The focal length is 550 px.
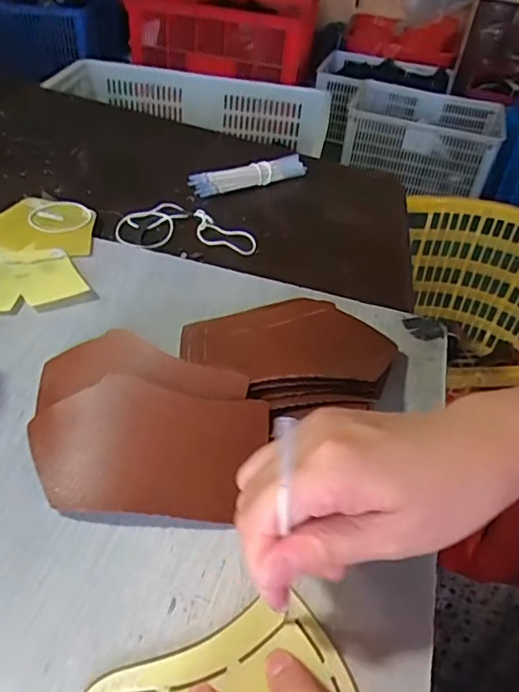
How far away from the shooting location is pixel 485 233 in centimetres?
110.0

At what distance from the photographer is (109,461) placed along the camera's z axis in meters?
0.309

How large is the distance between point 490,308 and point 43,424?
1.049 meters

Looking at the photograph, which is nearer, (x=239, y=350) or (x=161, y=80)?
(x=239, y=350)

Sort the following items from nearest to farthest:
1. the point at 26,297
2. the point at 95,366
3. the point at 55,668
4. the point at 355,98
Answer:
1. the point at 55,668
2. the point at 95,366
3. the point at 26,297
4. the point at 355,98

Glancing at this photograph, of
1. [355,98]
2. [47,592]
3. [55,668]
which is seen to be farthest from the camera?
[355,98]

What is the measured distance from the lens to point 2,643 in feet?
0.829

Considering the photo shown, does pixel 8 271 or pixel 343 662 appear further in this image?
pixel 8 271

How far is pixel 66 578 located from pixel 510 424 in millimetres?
229

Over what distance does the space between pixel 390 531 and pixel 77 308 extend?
0.302 metres

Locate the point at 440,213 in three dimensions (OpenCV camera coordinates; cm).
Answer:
(35.4, -25.9, 108.2)

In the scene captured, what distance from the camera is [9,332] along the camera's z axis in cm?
40.1

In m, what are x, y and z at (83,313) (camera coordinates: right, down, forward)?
(-0.136, -0.025, 0.427)

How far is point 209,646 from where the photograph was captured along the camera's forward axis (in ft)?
0.836

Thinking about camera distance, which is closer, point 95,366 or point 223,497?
point 223,497

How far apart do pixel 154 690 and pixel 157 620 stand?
0.031 metres

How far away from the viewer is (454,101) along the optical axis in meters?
2.423

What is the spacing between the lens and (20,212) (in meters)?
0.515

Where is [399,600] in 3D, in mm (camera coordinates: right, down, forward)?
(70, 128, 277)

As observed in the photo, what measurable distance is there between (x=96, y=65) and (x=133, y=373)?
1302 millimetres

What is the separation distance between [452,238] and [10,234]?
887 millimetres

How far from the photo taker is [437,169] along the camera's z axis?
7.623ft

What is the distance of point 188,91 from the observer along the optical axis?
1.377 metres
